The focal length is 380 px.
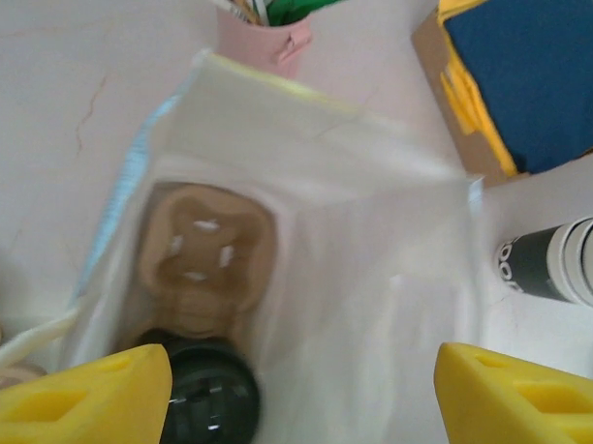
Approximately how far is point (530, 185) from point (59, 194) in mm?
535

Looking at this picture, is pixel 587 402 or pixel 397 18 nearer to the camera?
pixel 587 402

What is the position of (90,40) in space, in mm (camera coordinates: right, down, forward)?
(-221, -196, 405)

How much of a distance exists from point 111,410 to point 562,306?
0.524 metres

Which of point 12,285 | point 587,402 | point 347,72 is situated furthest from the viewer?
point 347,72

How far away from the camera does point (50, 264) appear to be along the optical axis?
370mm

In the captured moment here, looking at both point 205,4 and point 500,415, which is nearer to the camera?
point 500,415

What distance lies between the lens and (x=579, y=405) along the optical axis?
0.066m

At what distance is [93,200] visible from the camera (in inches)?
15.13

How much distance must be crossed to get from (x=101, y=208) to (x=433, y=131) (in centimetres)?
38.2

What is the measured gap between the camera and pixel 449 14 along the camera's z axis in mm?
411

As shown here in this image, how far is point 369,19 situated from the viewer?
46.4 cm

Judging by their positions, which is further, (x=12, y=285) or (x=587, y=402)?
(x=12, y=285)

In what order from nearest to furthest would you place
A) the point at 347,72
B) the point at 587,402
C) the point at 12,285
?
the point at 587,402, the point at 12,285, the point at 347,72

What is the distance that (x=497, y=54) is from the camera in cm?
41.8

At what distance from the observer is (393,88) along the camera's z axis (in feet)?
1.493

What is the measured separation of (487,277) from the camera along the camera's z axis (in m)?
0.442

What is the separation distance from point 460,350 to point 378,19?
47.6 cm

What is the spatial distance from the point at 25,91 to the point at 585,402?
0.490 m

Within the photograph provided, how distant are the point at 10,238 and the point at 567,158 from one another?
22.96 inches

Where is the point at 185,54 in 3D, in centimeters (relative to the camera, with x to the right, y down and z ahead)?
(-12.3, -18.6, 42.0)

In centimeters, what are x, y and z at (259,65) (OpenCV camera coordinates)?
(-3.7, -15.5, 37.6)

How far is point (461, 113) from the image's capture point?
426mm
